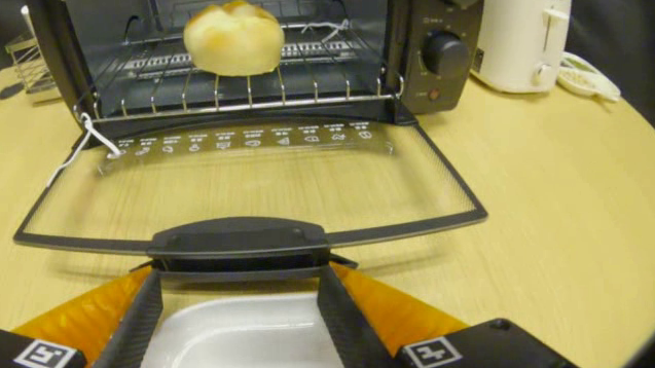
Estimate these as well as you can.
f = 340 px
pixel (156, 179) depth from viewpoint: 235 mm.
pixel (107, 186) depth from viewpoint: 223 mm.
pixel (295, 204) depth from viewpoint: 230 mm.
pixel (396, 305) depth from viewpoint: 116 mm.
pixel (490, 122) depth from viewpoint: 319 mm.
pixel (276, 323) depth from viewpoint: 157 mm.
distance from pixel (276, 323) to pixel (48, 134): 325 mm.
